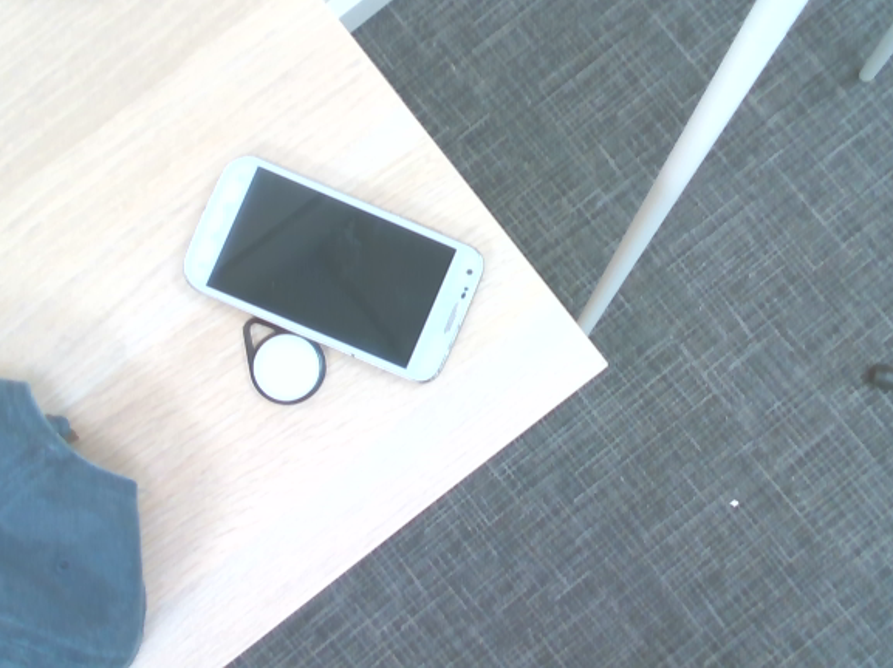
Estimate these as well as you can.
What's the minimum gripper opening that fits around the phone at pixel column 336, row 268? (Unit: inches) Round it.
3 inches

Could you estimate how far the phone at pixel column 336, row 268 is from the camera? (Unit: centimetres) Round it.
44 centimetres

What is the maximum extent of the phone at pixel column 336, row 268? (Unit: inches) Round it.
5 inches

